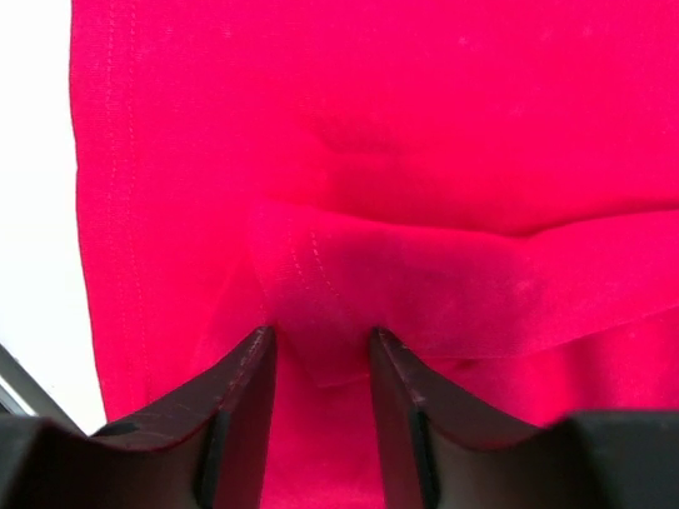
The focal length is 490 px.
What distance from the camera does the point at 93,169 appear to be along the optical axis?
15.9 centimetres

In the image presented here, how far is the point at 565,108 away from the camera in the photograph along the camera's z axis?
0.434 ft

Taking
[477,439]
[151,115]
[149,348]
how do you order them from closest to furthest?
[477,439]
[151,115]
[149,348]

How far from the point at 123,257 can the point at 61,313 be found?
3.8 centimetres

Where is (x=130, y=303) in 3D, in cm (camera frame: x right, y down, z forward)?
(-7.3, 1.7, 16.8)

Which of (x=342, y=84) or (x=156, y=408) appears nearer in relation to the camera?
(x=156, y=408)

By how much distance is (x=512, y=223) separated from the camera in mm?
142

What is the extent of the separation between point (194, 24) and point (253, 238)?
0.064 meters

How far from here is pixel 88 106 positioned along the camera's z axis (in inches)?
6.05

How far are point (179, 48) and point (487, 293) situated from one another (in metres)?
0.114

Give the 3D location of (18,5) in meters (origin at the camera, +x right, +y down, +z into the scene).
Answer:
(-0.101, -0.078, 0.152)

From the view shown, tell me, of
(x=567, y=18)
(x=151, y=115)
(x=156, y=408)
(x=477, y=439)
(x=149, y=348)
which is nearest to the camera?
(x=477, y=439)

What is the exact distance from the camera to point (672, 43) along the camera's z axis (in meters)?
0.123

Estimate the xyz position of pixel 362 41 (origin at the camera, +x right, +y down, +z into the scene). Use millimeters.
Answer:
(6, -58, 135)

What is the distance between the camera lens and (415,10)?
0.131m

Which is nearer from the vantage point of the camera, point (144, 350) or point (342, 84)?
point (342, 84)

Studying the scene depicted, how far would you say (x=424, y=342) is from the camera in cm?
14.6

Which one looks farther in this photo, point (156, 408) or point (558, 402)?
point (558, 402)

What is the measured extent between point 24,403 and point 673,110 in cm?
24.1

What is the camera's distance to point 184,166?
0.501 feet

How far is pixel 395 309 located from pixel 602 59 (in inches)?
3.30

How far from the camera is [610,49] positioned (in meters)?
0.126
